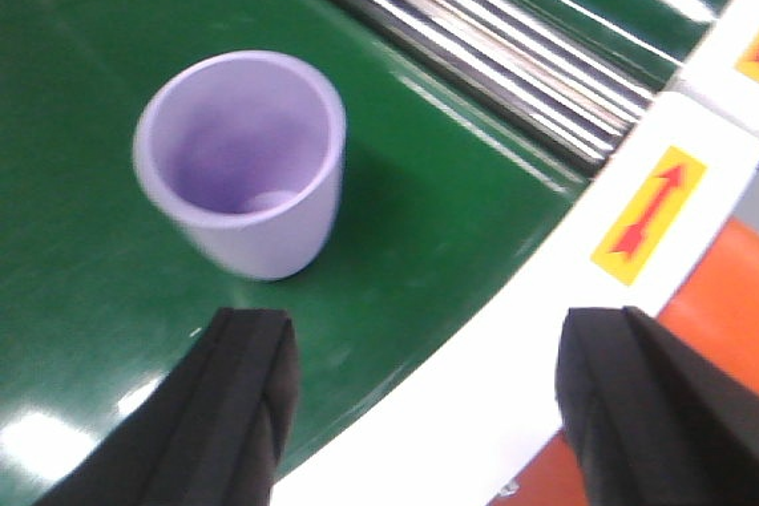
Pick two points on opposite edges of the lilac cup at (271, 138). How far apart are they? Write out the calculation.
Actual span ≈ 8.3 cm
Endpoints: (181, 228), (329, 81)
Apparent span = √((329 - 181)² + (228 - 81)²) = 209 px
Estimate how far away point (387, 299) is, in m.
0.340
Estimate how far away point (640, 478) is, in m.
0.075
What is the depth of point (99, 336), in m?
0.324
